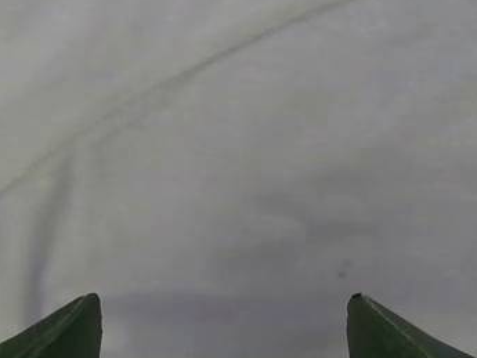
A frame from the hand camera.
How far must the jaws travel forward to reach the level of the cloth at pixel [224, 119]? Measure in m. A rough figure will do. The cloth at pixel [224, 119] is 0.09 m ahead.
